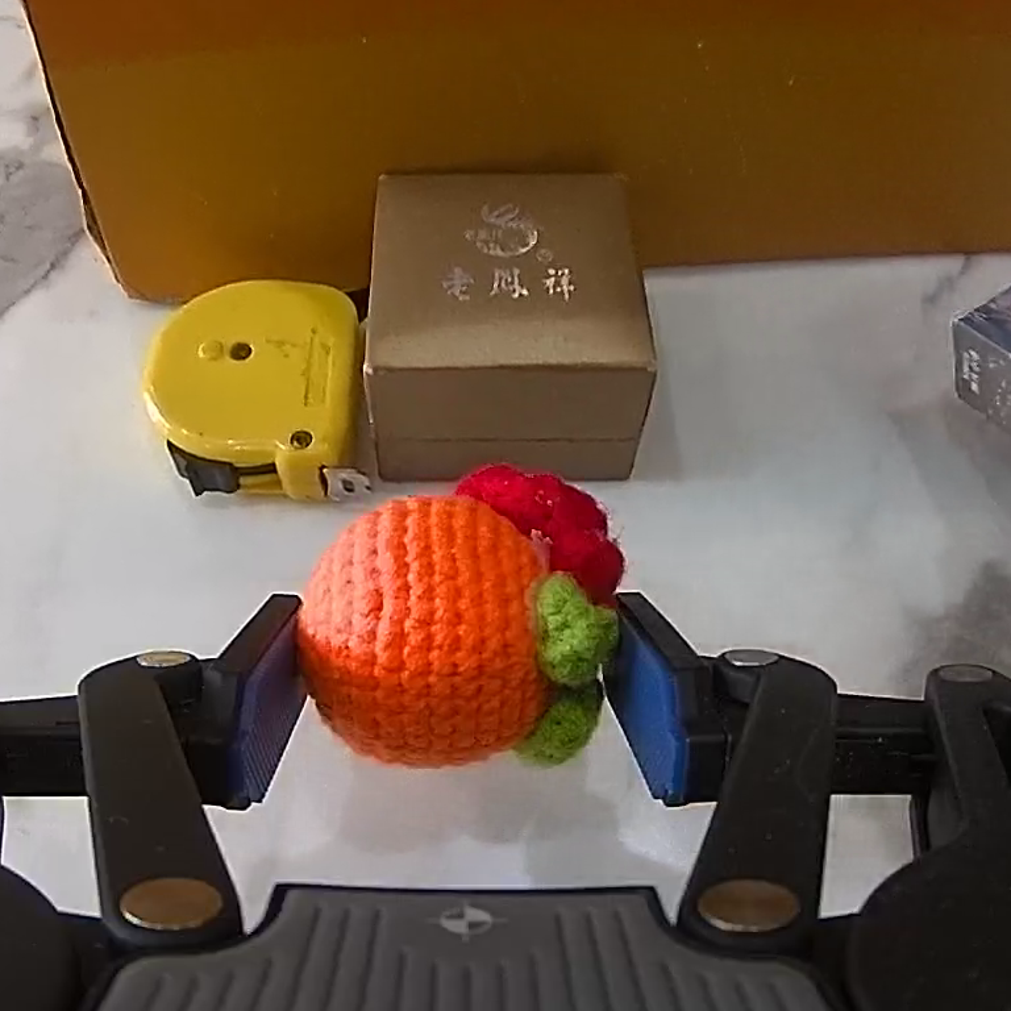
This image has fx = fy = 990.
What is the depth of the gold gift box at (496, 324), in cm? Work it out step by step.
Physical size ≈ 5.7 cm
Edges: (366, 324), (651, 326)
Apparent size = √((651 - 366)² + (326 - 324)²) = 285 px
Depth = focal length · physical size / apparent size = 990 · 5.7 / 285 = 19.8 cm
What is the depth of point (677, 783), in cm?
10.2
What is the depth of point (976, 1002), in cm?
4.6
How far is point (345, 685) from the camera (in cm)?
12.3
